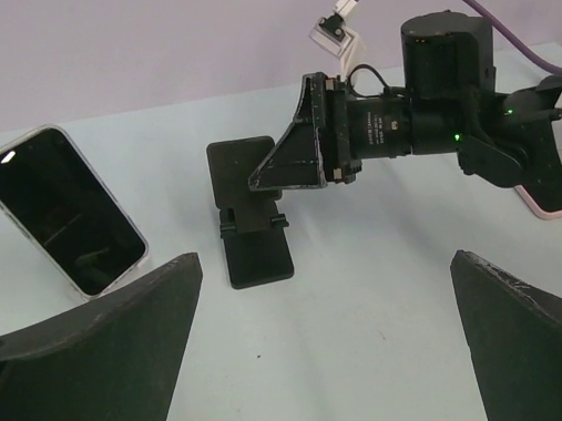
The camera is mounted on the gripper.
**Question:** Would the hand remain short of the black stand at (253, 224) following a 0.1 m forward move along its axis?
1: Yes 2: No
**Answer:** 1

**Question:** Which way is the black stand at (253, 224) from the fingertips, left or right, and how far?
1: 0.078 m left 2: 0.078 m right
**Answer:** 1

